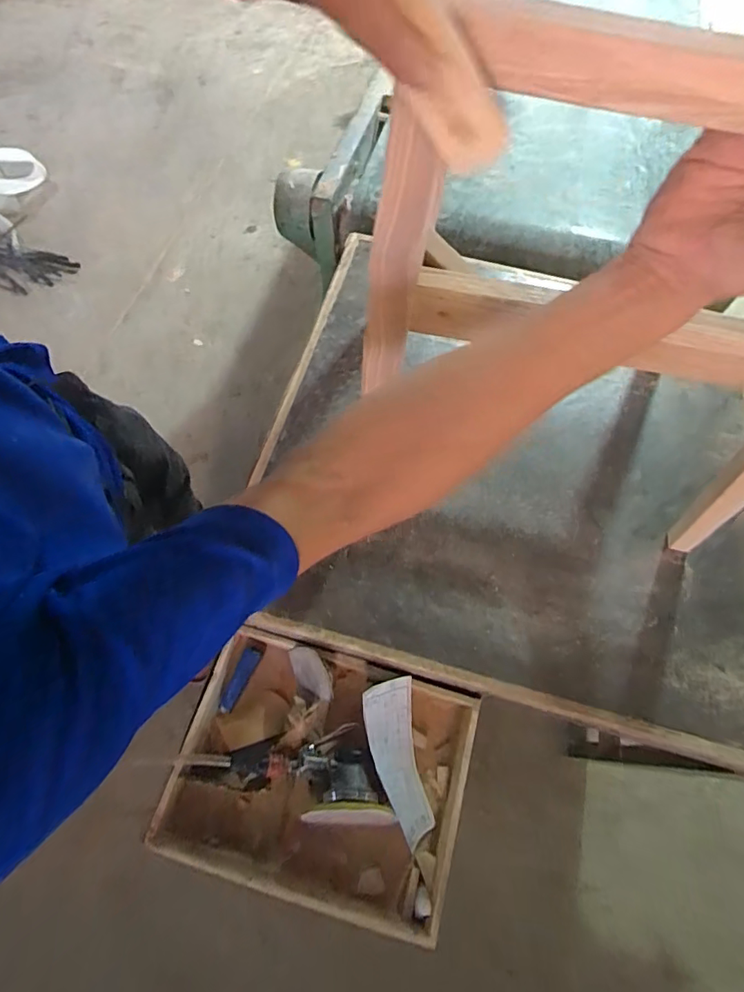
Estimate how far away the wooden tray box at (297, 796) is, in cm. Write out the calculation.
Endpoints: (187, 727), (460, 822)
Actual size ~ 39.0 cm
Size in pixels = sqrt((460 - 187)**2 + (822 - 727)**2) = 289 px
Focal length ~ 500 px
Distance from the camera = focal length * actual size / size in pixels = 500 * 39.0 / 289 = 67.5 cm
